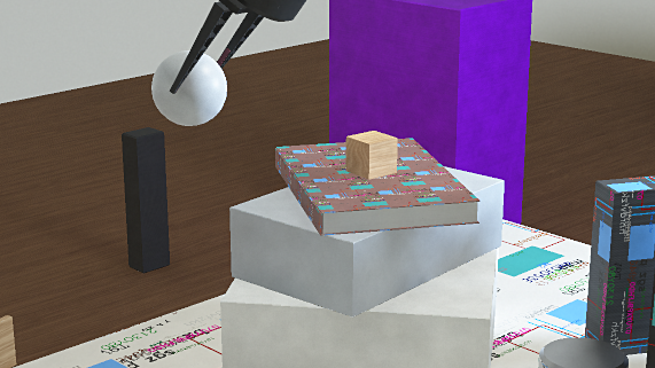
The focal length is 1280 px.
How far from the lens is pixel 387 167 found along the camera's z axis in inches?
49.94

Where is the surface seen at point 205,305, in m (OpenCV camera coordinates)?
(-0.138, 0.138, 1.451)

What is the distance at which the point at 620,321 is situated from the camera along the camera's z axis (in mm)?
1312

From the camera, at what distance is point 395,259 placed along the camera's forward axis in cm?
120.8

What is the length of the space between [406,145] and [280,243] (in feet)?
0.749

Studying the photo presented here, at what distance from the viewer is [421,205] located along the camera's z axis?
1183 mm

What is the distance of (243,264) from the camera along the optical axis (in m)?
1.254

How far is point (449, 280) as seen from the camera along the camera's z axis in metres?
1.262

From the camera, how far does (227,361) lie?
4.036 feet

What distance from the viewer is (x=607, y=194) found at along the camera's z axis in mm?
1281

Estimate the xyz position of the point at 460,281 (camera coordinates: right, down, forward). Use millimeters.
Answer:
(130, 95, 1260)

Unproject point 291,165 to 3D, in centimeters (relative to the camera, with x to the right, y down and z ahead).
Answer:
(-3.6, -1.9, 130.3)

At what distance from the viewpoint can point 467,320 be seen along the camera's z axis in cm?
117.8
